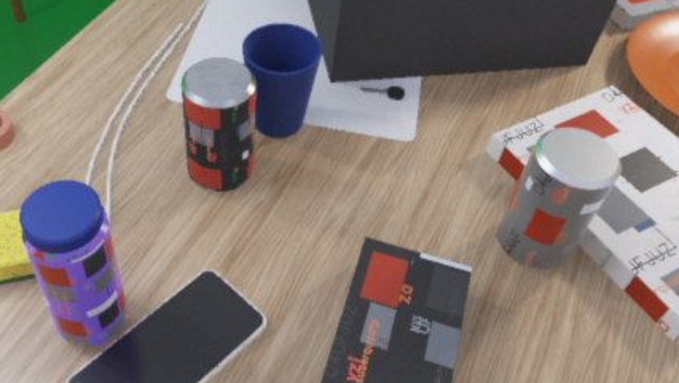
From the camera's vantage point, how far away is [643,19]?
3.000 ft

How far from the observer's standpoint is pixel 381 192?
2.331 ft

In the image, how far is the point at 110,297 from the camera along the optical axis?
0.534m

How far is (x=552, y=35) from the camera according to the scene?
817 mm

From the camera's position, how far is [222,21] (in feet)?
2.803

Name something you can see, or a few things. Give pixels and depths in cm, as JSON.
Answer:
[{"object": "jar", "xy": [74, 260], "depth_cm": 47.1}, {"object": "book", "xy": [667, 216], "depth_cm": 69.8}]

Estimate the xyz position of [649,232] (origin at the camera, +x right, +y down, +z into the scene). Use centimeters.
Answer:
(27.1, 3.5, 68.4)

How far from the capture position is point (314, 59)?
2.308 ft

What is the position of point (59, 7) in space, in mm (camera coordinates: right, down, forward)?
(-741, -487, 1777)

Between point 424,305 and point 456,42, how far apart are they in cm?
33.2

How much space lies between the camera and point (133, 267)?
622mm

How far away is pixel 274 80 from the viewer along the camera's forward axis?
664mm
